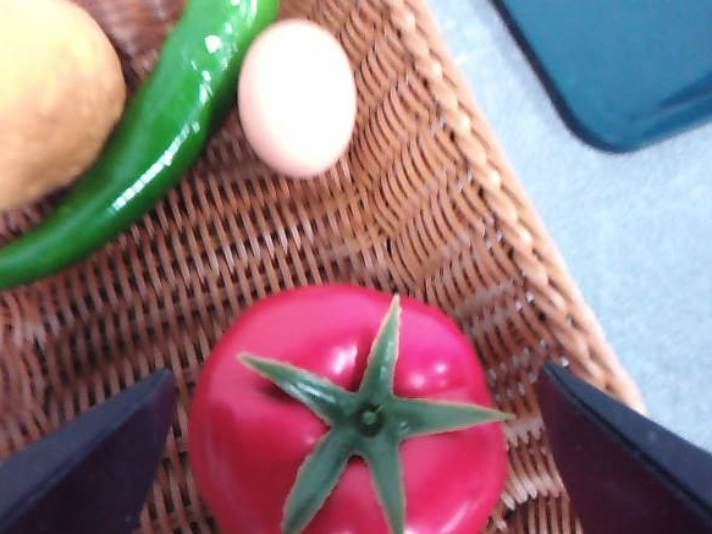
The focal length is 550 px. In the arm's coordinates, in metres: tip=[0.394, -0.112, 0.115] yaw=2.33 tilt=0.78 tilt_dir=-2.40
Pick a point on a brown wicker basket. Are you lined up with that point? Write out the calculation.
Brown wicker basket: at (448, 198)
Going straight down, the gripper lands at: (362, 385)
Offset right in the image ≈ 0.030 m
Offset up in the image ≈ 0.068 m
Image right, in the arm's axes = (cos(yaw), sin(yaw)) = (cos(2.33), sin(2.33)) = (-0.688, 0.725)
Image up, in the arm's axes = (-sin(yaw), cos(yaw)) = (-0.725, -0.688)
Move = offset right × image right + offset up × image up = 0.030 × (-0.688, 0.725) + 0.068 × (-0.725, -0.688) = (-0.070, -0.025) m
Goal = tip + move = (0.394, -0.112) + (-0.070, -0.025) = (0.324, -0.137) m
Distance to move = √((-0.070)² + (-0.025)²) = 0.074 m
Lined up (within 0.02 m)? 0.074 ≥ 0.02, so no
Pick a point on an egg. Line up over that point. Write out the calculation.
Egg: at (297, 97)
Going straight down, the gripper lands at: (362, 385)
Offset right in the image ≈ -0.022 m
Offset up in the image ≈ 0.106 m
Image right, in the arm's axes = (cos(yaw), sin(yaw)) = (cos(2.33), sin(2.33)) = (-0.688, 0.725)
Image up, in the arm's axes = (-sin(yaw), cos(yaw)) = (-0.725, -0.688)
Move = offset right × image right + offset up × image up = -0.022 × (-0.688, 0.725) + 0.106 × (-0.725, -0.688) = (-0.062, -0.089) m
Goal = tip + move = (0.394, -0.112) + (-0.062, -0.089) = (0.332, -0.201) m
Distance to move = √((-0.062)² + (-0.089)²) = 0.108 m
Lined up to begin with (within 0.02 m)? 0.108 ≥ 0.02, so no
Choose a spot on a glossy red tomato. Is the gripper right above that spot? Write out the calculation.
Glossy red tomato: at (349, 423)
Going straight down, the gripper lands at: (362, 385)
Offset right in the image ≈ -0.003 m
Offset up in the image ≈ -0.008 m
Image right, in the arm's axes = (cos(yaw), sin(yaw)) = (cos(2.33), sin(2.33)) = (-0.688, 0.725)
Image up, in the arm's axes = (-sin(yaw), cos(yaw)) = (-0.725, -0.688)
Move = offset right × image right + offset up × image up = -0.003 × (-0.688, 0.725) + (-0.008) × (-0.725, -0.688) = (0.008, 0.003) m
Goal = tip + move = (0.394, -0.112) + (0.008, 0.003) = (0.402, -0.109) m
Distance to move = √(0.008² + 0.003²) = 0.009 m
Lined up (within 0.02 m)? 0.009 < 0.02, so yes
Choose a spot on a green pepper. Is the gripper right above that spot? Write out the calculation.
Green pepper: at (154, 137)
Going straight down, the gripper lands at: (362, 385)
Offset right in the image ≈ -0.074 m
Offset up in the image ≈ 0.096 m
Image right, in the arm's axes = (cos(yaw), sin(yaw)) = (cos(2.33), sin(2.33)) = (-0.688, 0.725)
Image up, in the arm's axes = (-sin(yaw), cos(yaw)) = (-0.725, -0.688)
Move = offset right × image right + offset up × image up = -0.074 × (-0.688, 0.725) + 0.096 × (-0.725, -0.688) = (-0.019, -0.120) m
Goal = tip + move = (0.394, -0.112) + (-0.019, -0.120) = (0.375, -0.232) m
Distance to move = √((-0.019)² + (-0.120)²) = 0.121 m
Lined up (within 0.02 m)? 0.121 ≥ 0.02, so no
